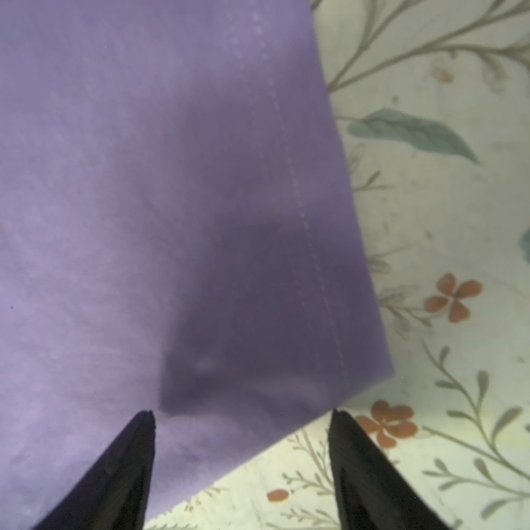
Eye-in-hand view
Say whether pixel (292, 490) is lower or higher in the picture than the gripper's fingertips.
In the picture, pixel (292, 490) appears lower than the gripper's fingertips.
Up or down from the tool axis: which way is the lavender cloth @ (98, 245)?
Move the gripper up.
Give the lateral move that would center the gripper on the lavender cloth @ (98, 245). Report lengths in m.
Looks like 0.046 m left.
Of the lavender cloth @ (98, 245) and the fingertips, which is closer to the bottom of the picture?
The fingertips are closer to the bottom edge than the lavender cloth @ (98, 245).
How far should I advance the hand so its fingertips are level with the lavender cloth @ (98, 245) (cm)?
About 2.7 cm, forward only.
